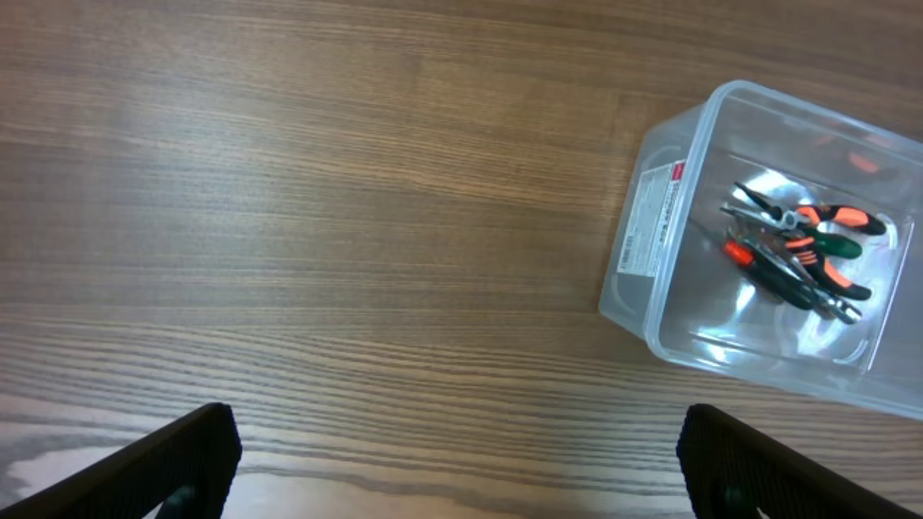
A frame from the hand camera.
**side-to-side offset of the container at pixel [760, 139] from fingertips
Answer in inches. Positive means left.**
-9.6

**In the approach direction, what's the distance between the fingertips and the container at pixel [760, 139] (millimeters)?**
314

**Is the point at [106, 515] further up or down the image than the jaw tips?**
down

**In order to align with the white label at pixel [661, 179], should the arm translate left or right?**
right

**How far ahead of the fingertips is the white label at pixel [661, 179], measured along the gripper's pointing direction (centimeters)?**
24.8

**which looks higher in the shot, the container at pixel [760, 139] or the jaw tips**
the container at pixel [760, 139]

